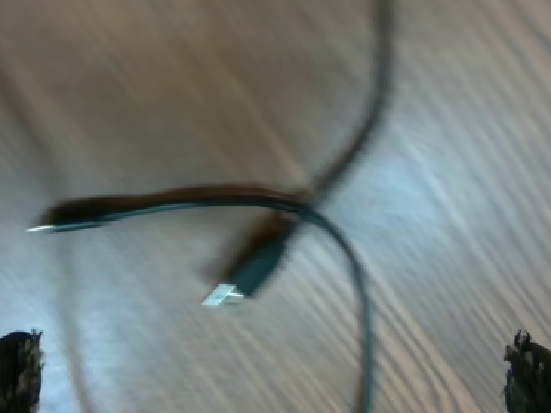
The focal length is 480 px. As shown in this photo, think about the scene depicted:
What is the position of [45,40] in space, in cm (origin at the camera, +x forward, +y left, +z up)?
(19.4, 9.4, 6.7)

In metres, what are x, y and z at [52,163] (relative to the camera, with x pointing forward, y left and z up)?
(0.206, 0.095, 0.018)

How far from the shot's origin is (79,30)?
19.3cm

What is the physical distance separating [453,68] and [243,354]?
16.0 cm

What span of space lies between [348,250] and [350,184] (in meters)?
0.03

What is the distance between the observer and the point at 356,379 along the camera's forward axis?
0.24 meters

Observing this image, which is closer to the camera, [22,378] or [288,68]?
[22,378]

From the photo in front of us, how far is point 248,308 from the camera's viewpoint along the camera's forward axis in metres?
0.22

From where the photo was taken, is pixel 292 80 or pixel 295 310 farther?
pixel 295 310

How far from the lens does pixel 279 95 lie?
0.20 m

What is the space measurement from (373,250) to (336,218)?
23mm

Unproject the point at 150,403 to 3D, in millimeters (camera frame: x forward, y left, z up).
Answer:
(235, 60, -95)

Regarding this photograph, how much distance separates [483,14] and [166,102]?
0.452 feet

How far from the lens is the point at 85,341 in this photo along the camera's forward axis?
0.23 metres

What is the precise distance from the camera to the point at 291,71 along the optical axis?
200mm

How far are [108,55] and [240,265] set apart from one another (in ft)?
0.35

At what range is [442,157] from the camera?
8.29 inches

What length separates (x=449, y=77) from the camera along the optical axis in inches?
7.99

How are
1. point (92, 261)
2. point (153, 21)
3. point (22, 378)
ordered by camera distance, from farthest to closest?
point (92, 261) > point (153, 21) > point (22, 378)

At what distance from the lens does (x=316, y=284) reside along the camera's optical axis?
223 mm

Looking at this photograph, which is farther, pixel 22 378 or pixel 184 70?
pixel 184 70

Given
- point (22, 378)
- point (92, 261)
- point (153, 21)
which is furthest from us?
point (92, 261)

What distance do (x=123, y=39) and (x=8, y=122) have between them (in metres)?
0.06
